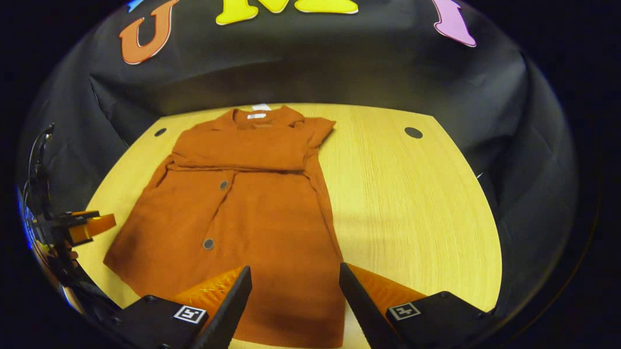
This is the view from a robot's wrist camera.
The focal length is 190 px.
What's the distance from my viewpoint to pixel (276, 219)? No need to be exact. Say it as you would aloud.
eleven inches
What's the distance from my viewpoint to pixel (360, 210)? No need to be exact. Say it as you would aloud.
twelve inches
What's the distance from my viewpoint to pixel (217, 197)? No need to be exact. Say it as you would aloud.
twelve inches
What's the distance from my viewpoint to pixel (168, 141)? No need to be exact. Say it as you would aloud.
nineteen inches
What's the distance from my viewpoint to pixel (456, 169)? No need to be exact. Say it as you would aloud.
fourteen inches
What's the distance from my viewpoint to pixel (226, 220)? No need to be exact. Say it as you would aloud.
eleven inches
